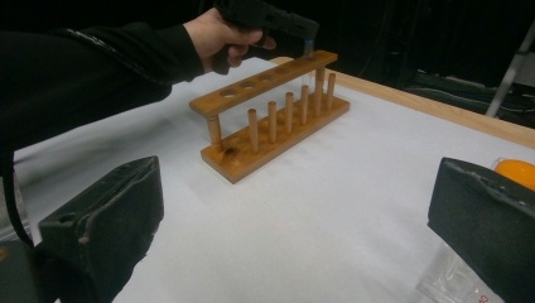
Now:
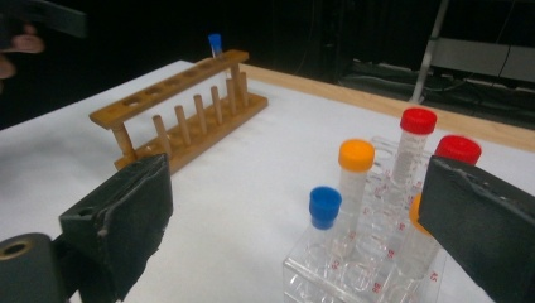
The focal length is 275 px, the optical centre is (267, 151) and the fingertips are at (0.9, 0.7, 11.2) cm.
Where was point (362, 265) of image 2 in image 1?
out of view
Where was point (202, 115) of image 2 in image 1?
[290, 113]
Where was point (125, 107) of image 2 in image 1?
[221, 98]
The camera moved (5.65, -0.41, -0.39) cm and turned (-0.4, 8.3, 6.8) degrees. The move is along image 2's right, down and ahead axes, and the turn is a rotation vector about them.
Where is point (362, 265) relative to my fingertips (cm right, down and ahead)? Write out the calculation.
In image 1: out of view, so can't triangulate
Depth by eye ≈ 16.2 cm
Right of the camera = (x − centre x) × depth / focal length = (362 − 267) × 16.2 / 275 = 5.6 cm
Down from the camera = (y − centre y) × depth / focal length = (265 − 151) × 16.2 / 275 = 6.7 cm
From the fingertips = (right, down, depth) − fingertips = (5.6, 6.7, 16.2) − (0.9, 0.7, 11.2) = (4.7, 6.0, 5.0) cm
If I closed now, would that point be between the fingertips? no
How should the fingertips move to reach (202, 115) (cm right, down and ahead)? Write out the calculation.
In image 1: (290, 113)
Lens distortion: small
Corrected for the turn = (290, 113) rotated by (0.4, -8.3, -6.8) degrees = (245, 111)
Shift in x = 245 − 202 = 43 px
Pixels from centre = 245 − 267 = -22 px
Depth = (focal length × move right − pixels from centre × move ahead) / shift = (275 × 5.65 − (-22) × (-0.39)) / 43 = (1553.75 − 8.58) / 43 = 1545.17 / 43 = 35.9 cm
Right of the camera = (x − centre x) × depth / focal length = (202 − 267) × 35.9 / 275 = -8.5 cm
Down from the camera = (y − centre y) × depth / focal length = (115 − 151) × 35.9 / 275 = -4.7 cm
From the fingertips = (right, down, depth) − fingertips = (-8.5, -4.7, 35.9) − (0.9, 0.7, 11.2) = (-9.4, -5.4, 24.7) cm
If I closed now, would that point be between the fingertips? no
